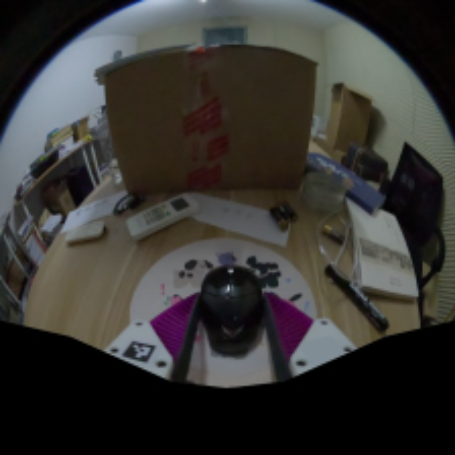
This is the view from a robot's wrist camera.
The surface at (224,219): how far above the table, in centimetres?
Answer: 0.0
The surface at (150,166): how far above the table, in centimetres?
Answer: 7.5
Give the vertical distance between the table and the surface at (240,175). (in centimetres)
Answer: 3.8
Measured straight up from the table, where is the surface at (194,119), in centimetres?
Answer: 16.2
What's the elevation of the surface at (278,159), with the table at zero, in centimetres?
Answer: 7.8
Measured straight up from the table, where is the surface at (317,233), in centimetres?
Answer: 0.0
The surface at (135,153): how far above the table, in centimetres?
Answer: 10.9
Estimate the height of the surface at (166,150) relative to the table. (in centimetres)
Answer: 10.6
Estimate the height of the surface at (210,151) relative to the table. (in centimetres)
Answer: 9.4
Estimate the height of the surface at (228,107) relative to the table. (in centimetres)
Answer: 18.4
